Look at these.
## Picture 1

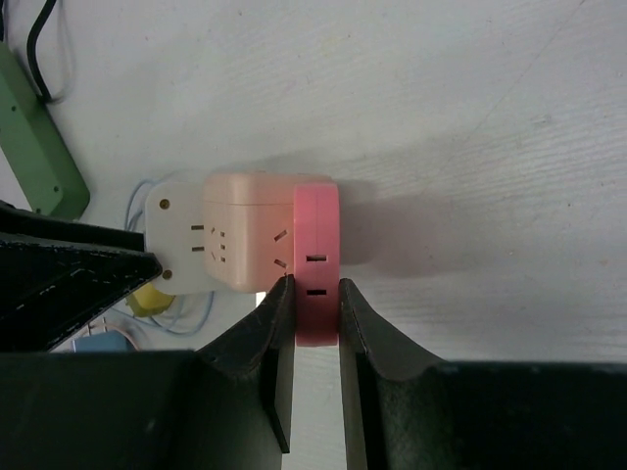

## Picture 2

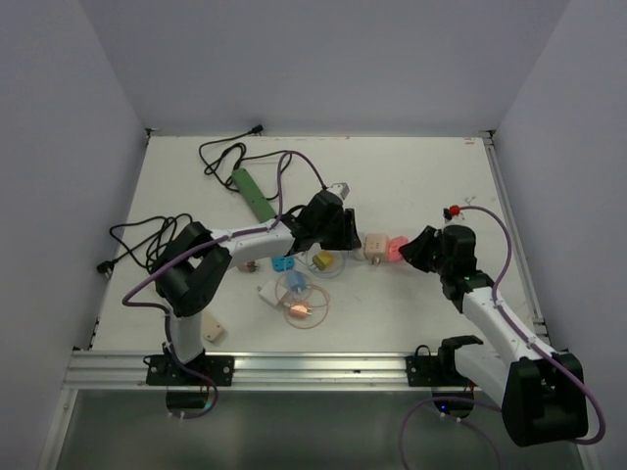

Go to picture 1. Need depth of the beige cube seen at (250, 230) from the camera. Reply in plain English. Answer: It's 17.4 centimetres away.
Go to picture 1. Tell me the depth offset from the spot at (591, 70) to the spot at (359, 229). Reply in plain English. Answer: About 6.1 centimetres further away.
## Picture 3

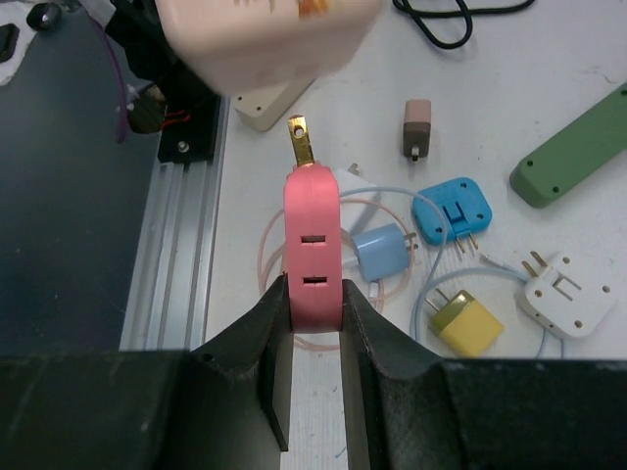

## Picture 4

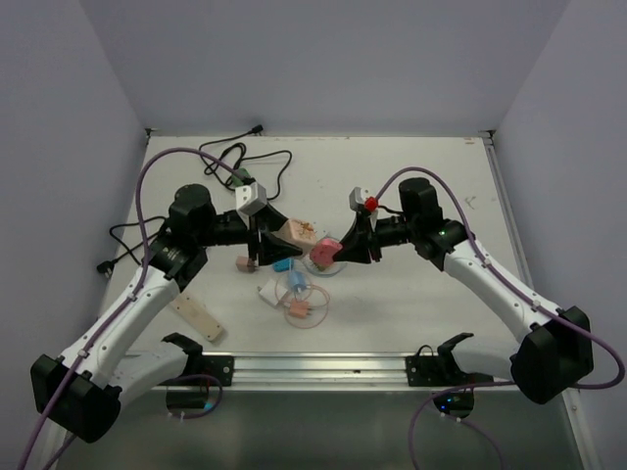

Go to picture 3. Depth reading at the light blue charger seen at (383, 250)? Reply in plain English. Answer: The camera is 33.3 centimetres from the light blue charger seen at (383, 250).
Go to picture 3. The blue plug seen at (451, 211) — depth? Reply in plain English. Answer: About 36.1 centimetres.
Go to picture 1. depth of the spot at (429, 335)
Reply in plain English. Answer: It's about 20.2 centimetres away.
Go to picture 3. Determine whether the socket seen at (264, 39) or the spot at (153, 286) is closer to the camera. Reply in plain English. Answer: The nearer one is the socket seen at (264, 39).
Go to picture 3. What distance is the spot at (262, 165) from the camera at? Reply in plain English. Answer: I'd say 44.5 centimetres.
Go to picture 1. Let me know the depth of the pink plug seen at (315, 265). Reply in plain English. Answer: The depth is 14.4 centimetres.
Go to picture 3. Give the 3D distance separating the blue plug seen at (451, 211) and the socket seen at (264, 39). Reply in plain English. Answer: Best guess: 30.1 centimetres.
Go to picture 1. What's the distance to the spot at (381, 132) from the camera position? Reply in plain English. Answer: 21.2 centimetres.
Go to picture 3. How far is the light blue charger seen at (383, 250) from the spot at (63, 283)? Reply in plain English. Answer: It comes to 35.8 centimetres.
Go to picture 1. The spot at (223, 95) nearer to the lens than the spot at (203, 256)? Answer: no
